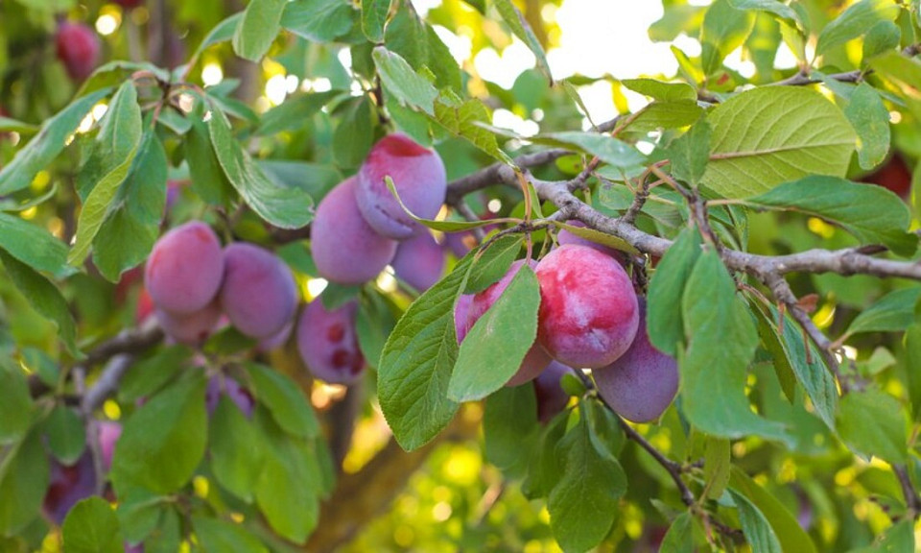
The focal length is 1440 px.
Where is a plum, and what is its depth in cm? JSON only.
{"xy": [639, 378], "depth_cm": 52.5}
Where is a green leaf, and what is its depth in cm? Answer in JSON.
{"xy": [421, 363], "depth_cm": 54.0}
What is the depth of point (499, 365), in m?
0.482
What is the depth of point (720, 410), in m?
0.451
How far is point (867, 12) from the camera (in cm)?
60.7
